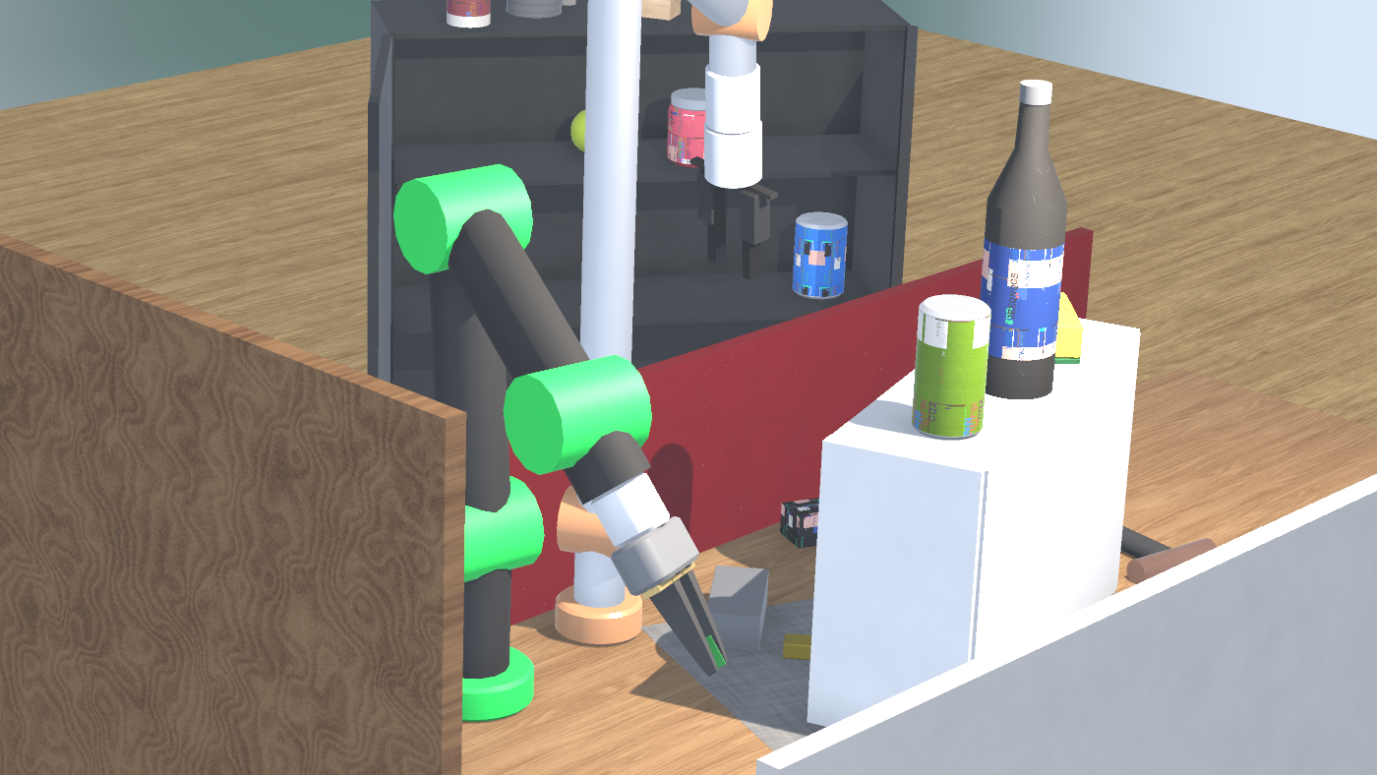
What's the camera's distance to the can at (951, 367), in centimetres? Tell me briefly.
That's 288cm.
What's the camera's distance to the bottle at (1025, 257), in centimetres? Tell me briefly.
That's 297cm.
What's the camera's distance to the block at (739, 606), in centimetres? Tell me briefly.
That's 315cm.
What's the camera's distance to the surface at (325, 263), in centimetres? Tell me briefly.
That's 662cm.
